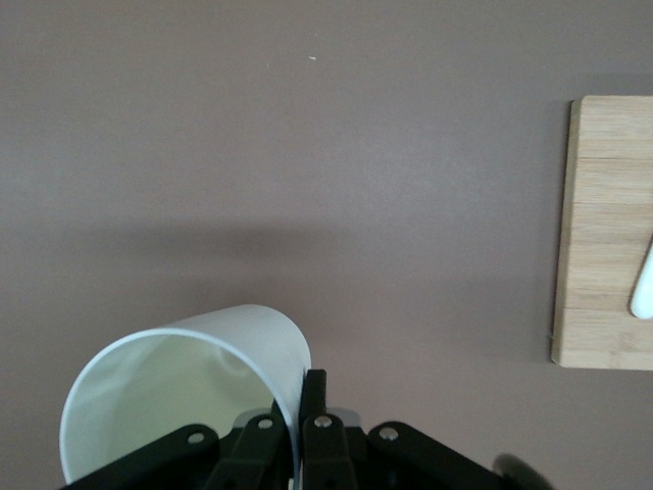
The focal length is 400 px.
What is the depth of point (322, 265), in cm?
35.9
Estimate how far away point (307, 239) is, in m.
0.357
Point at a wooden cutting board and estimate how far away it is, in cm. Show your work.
Location: (606, 235)
Edge pixels: (602, 96), (602, 368)
Apparent size = 368 - 96 = 272 px
Actual size ~ 23.6 cm
Depth = focal length * actual size / apparent size = 400 * 23.6 / 272 = 34.7 cm
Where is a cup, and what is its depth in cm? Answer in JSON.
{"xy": [209, 368], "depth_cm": 19.9}
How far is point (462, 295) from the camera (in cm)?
35.9
